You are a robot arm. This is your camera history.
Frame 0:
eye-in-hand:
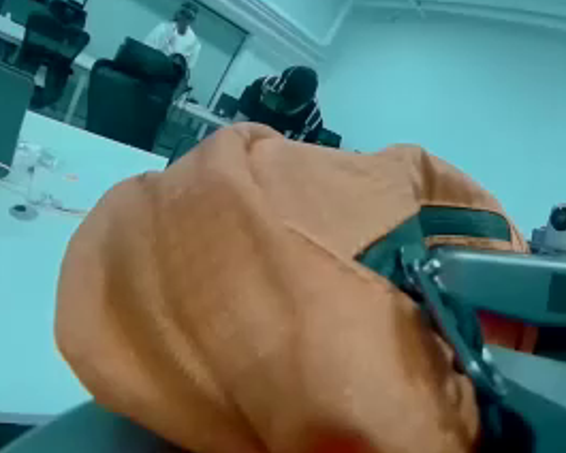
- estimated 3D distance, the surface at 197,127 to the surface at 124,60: 207 centimetres
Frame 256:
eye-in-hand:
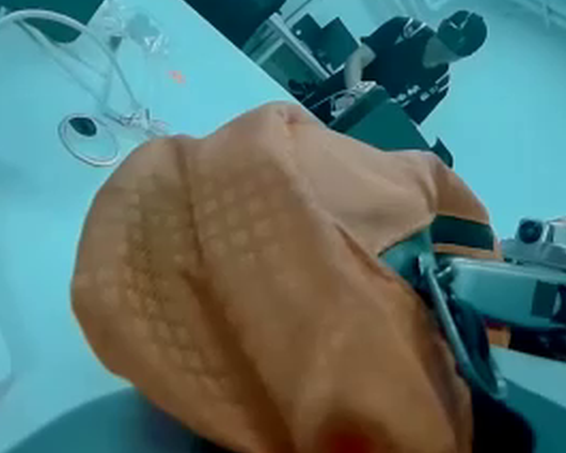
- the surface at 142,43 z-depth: 45 centimetres
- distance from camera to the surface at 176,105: 46 centimetres
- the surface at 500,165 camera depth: 198 centimetres
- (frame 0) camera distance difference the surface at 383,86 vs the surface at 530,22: 103 centimetres
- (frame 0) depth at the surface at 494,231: 13 centimetres
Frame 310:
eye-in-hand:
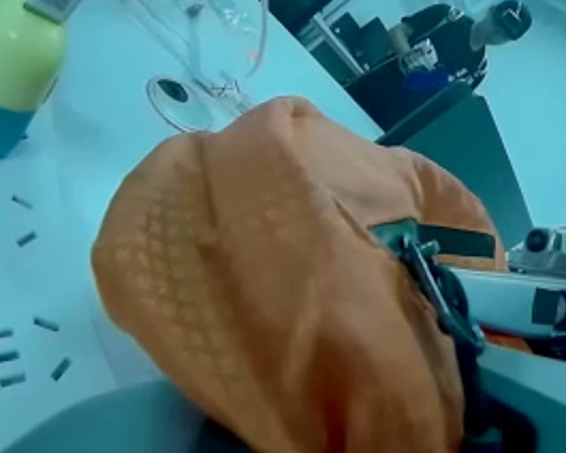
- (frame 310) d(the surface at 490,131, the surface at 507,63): 262 centimetres
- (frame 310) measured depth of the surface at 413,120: 48 centimetres
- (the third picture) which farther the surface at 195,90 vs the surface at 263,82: the surface at 263,82
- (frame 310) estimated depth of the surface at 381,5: 284 centimetres
